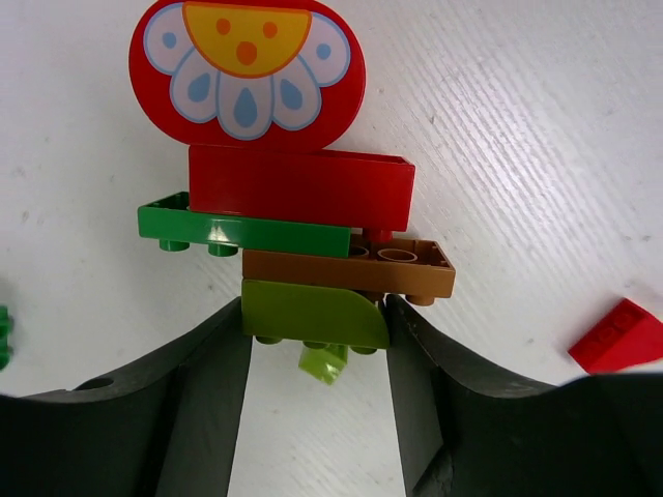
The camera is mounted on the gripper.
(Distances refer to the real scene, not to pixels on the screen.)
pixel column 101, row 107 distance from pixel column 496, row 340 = 18 centimetres
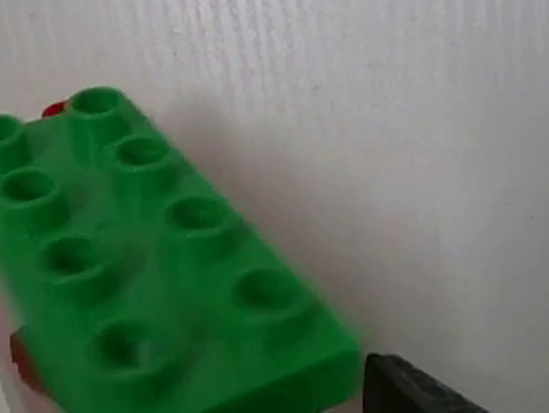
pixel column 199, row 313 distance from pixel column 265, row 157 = 6 centimetres
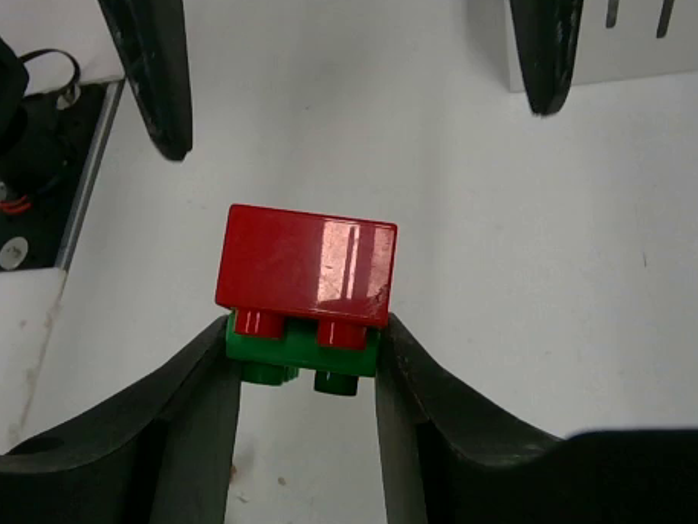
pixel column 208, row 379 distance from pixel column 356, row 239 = 4 centimetres
